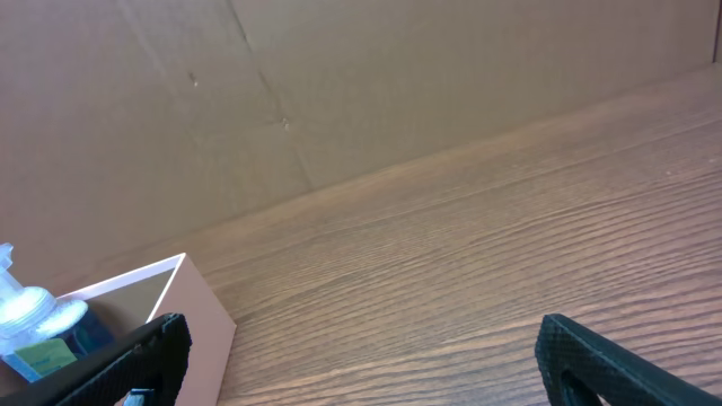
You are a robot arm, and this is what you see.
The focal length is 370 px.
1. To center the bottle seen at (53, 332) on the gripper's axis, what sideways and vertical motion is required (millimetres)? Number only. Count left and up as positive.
264, -161
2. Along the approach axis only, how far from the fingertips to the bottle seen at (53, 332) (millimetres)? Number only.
164
